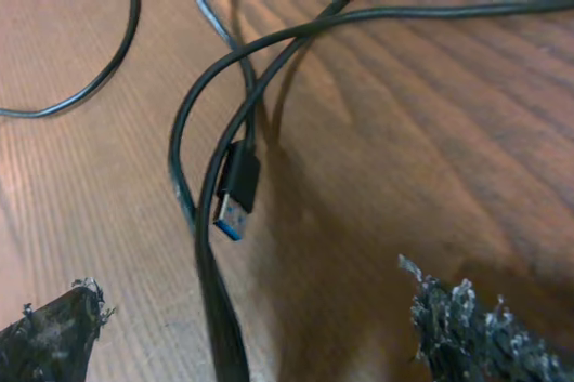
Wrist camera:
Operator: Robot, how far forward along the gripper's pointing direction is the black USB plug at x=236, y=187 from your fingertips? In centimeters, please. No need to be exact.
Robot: About 4 cm, forward only.
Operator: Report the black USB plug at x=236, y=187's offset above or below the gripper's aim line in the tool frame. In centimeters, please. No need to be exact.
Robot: You'd move 2 cm up.
